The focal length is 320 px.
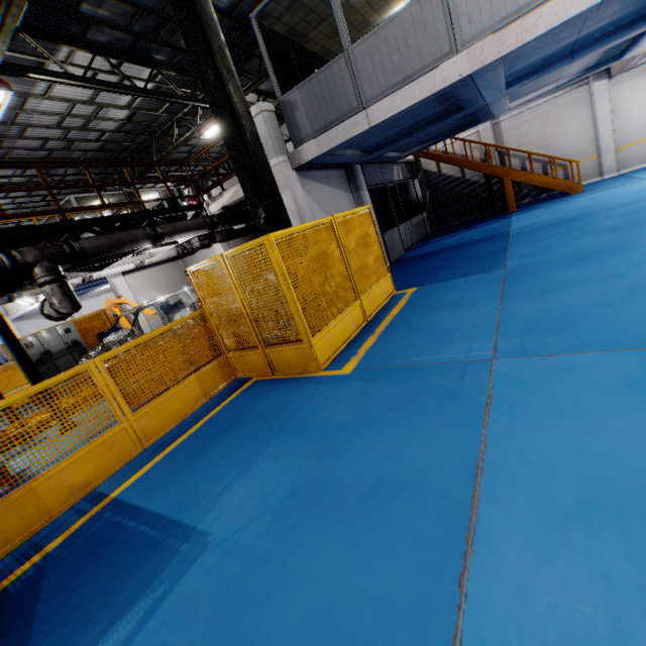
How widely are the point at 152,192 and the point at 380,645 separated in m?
20.6

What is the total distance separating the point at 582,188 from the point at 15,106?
21.6 meters

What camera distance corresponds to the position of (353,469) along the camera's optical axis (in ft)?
9.45

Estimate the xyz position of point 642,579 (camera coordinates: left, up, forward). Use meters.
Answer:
(-1.52, -1.22, 1.54)

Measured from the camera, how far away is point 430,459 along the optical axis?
2.68 metres

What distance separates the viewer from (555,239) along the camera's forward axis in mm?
7699

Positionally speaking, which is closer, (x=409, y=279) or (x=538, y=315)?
(x=538, y=315)

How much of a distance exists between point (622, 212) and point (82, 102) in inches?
677

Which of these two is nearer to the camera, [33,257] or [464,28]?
[464,28]

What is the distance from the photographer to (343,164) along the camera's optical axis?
34.2 feet

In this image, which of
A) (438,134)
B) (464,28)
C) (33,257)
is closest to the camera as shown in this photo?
(464,28)

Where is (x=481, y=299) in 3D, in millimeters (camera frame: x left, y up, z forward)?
(-2811, 419, 5711)

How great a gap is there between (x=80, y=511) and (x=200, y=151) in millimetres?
9596

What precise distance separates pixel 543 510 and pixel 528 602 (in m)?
0.56

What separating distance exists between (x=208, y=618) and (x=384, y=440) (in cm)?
184

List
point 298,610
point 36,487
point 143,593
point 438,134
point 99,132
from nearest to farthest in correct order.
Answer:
point 298,610, point 143,593, point 36,487, point 438,134, point 99,132

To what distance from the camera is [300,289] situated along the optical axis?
5512 millimetres

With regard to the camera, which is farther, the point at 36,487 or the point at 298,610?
the point at 36,487

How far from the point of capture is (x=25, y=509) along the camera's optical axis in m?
3.64

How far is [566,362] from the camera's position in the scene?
3250 millimetres

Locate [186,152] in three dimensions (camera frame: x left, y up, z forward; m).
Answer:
(8.24, 10.25, 19.47)

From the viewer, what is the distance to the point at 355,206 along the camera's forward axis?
11781 mm

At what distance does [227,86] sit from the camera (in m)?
4.73
